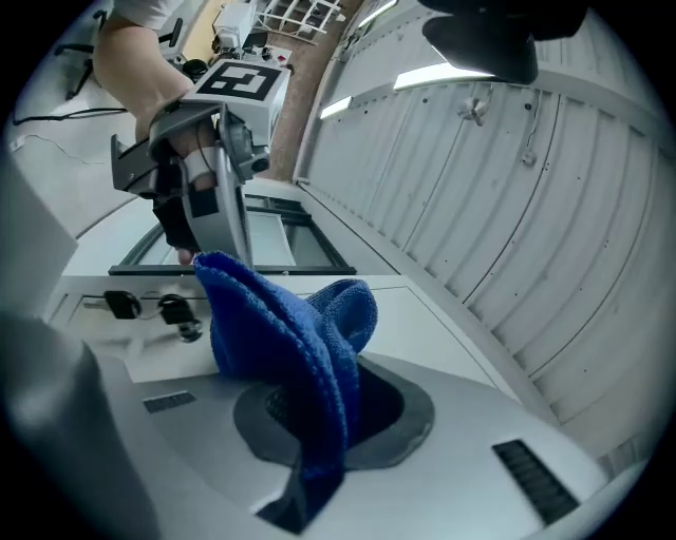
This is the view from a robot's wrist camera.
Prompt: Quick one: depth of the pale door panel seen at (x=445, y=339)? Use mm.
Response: 171 mm

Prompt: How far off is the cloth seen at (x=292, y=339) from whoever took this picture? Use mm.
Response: 67 mm

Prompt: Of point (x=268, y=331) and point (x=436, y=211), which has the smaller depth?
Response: point (x=268, y=331)

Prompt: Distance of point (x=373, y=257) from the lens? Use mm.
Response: 1531 mm

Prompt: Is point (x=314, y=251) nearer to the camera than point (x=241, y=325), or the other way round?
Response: point (x=241, y=325)

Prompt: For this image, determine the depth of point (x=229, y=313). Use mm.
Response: 69 mm

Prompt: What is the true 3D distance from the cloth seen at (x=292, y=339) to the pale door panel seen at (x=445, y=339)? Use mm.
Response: 195 mm

